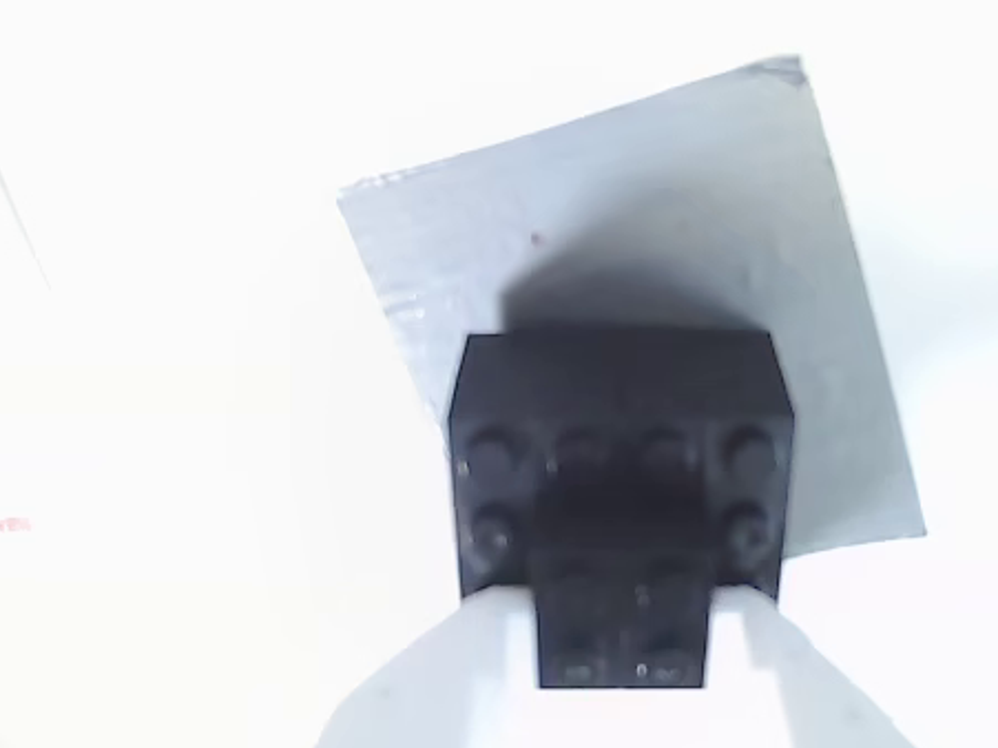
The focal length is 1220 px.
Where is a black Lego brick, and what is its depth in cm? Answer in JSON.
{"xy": [618, 459], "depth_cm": 11.1}
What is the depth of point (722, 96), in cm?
11.8
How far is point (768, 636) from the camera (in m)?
0.106
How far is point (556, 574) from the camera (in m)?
0.109
